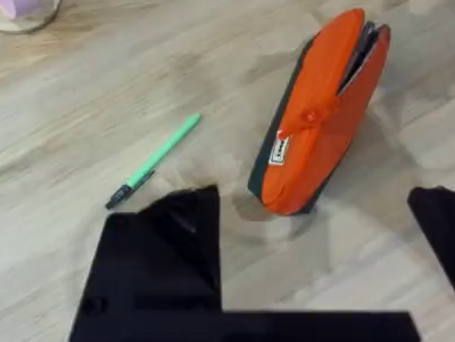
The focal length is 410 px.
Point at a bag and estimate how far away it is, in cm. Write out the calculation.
Position in the image: (323, 116)
Endpoints: (276, 214), (363, 12)
Apparent size = √((363 - 276)² + (214 - 12)²) = 220 px
Physical size ≈ 22.3 cm
Distance = focal length × physical size / apparent size = 410 × 22.3 / 220 = 41.6 cm
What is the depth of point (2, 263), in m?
0.434
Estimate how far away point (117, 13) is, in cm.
49.0
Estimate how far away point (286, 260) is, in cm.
46.1
